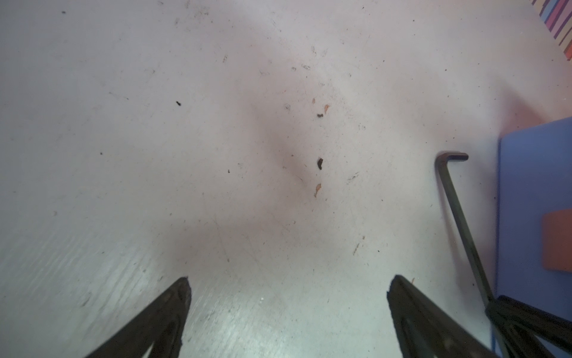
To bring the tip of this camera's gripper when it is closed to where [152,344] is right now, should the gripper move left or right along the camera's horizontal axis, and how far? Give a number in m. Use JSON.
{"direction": "left", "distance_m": 0.049}

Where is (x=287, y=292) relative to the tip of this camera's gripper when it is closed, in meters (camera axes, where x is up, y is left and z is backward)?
(-0.025, 0.000, -0.046)

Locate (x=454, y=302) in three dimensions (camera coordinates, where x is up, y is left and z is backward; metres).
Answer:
(-0.116, -0.164, -0.196)

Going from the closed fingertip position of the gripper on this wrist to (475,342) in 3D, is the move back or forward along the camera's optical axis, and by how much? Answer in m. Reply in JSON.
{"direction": "back", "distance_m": 0.035}

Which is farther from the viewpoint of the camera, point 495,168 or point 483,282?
point 495,168

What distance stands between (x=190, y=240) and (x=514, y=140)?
1.177 ft

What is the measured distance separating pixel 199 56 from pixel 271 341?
185 mm

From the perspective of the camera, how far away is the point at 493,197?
239mm

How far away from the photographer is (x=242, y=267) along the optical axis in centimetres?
13.1

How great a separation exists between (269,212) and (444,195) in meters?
0.187

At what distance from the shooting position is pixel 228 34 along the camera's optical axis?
0.473 ft

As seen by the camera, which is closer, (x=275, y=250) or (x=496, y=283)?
(x=275, y=250)

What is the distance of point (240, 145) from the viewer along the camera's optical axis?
13.9cm

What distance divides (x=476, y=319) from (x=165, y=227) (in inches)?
11.85

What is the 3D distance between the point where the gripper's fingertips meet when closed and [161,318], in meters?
0.051

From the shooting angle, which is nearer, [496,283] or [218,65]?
[218,65]

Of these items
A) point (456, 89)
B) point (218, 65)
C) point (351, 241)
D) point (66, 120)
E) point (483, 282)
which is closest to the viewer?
point (66, 120)

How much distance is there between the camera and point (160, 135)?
4.82 inches

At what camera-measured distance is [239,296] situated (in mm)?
129

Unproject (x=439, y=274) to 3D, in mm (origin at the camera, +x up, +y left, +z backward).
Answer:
(-90, -146, -193)

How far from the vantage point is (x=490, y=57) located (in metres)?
0.270

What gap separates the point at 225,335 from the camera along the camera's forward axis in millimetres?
124

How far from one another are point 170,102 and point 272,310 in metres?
0.143

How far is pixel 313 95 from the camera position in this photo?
164mm

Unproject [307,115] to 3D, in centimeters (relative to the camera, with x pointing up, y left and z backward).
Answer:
(4.4, -1.5, -16.0)

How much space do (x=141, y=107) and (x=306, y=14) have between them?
5.72 inches

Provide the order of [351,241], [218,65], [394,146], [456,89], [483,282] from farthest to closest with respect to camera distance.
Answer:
[456,89] → [483,282] → [394,146] → [351,241] → [218,65]
